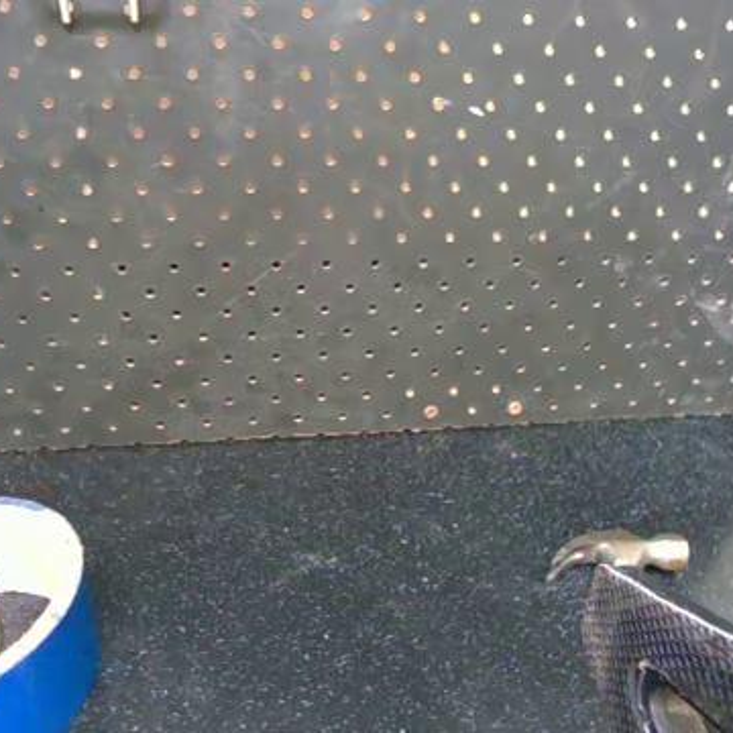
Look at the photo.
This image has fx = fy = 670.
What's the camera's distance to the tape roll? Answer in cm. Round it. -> 27 cm
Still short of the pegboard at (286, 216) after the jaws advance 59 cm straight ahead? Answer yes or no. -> No
